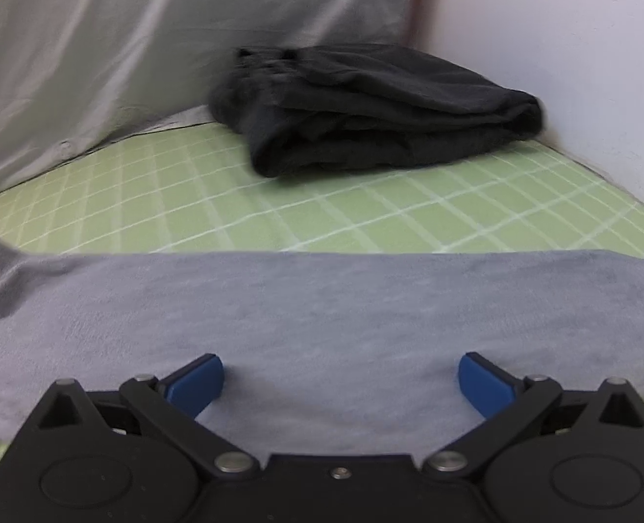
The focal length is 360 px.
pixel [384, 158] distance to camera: 28.2 cm
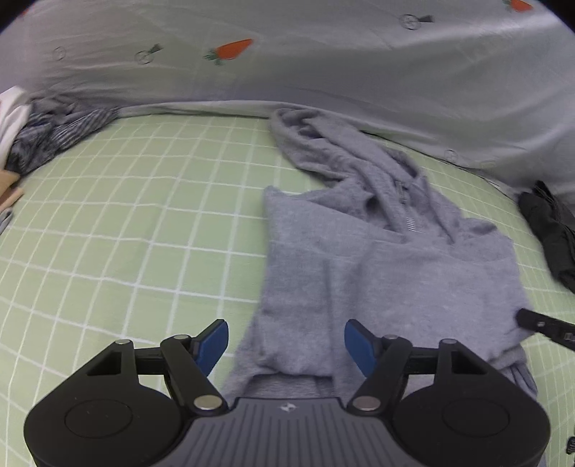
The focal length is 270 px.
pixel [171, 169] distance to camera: 29.2 cm
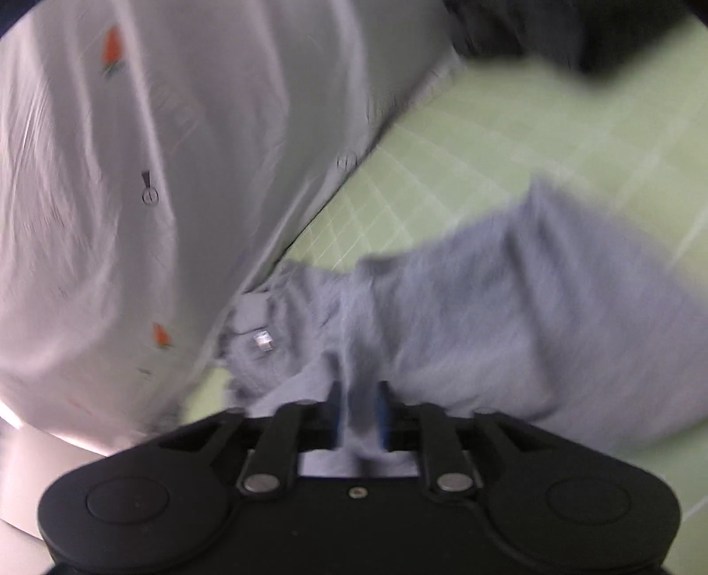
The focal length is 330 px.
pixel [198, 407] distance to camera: 55.4 cm
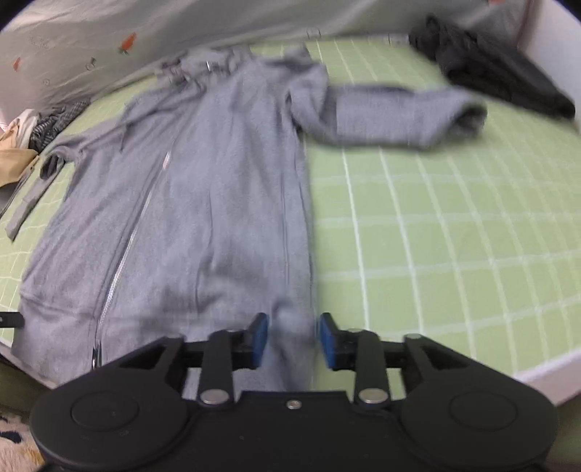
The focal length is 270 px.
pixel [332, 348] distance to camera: 9.1 cm
